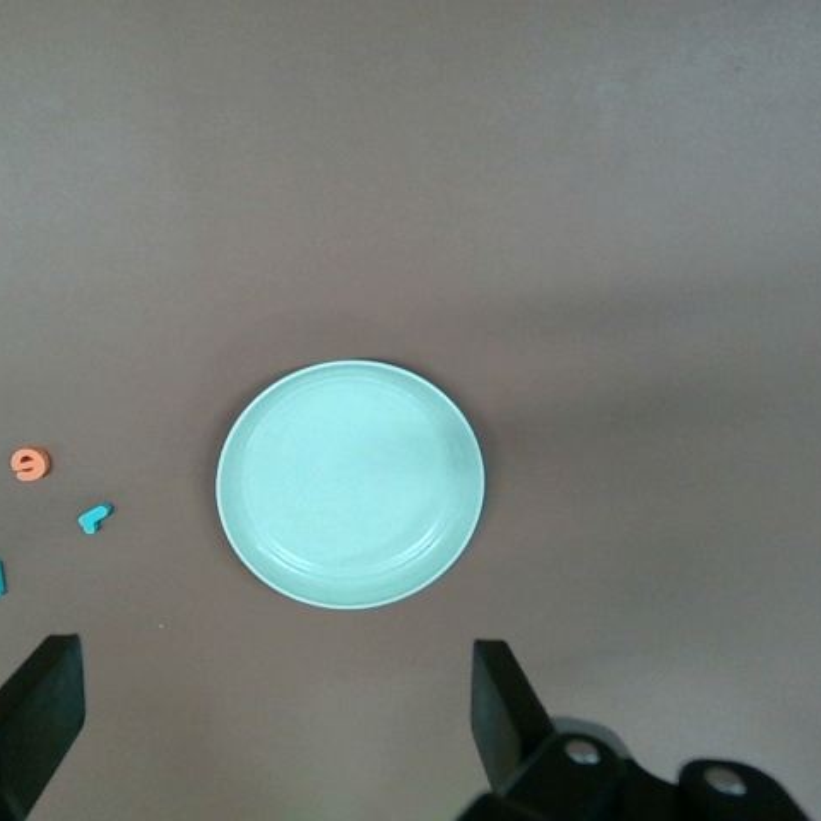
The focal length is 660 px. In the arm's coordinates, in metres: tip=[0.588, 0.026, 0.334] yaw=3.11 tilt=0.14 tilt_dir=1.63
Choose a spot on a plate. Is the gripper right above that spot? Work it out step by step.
Plate: pixel (351, 462)
Going straight down, the gripper lands at: (301, 380)
Error right in the picture ≈ 0.037 m
Error up in the picture ≈ -0.066 m
Picture right, in the arm's axes = (cos(yaw), sin(yaw)) = (cos(3.11), sin(3.11)) = (-1.000, 0.032)
Picture up, in the arm's axes = (-sin(yaw), cos(yaw)) = (-0.032, -1.000)
Move = error right · picture right + error up · picture up = 0.037 · (-1.000, 0.032) + (-0.066) · (-0.032, -1.000) = (-0.035, 0.067) m
Goal = tip + move = (0.588, 0.026) + (-0.035, 0.067) = (0.553, 0.093) m
Distance to move = √((-0.035)² + 0.067²) = 0.076 m
Lined up (within 0.02 m)? 0.076 ≥ 0.02, so no
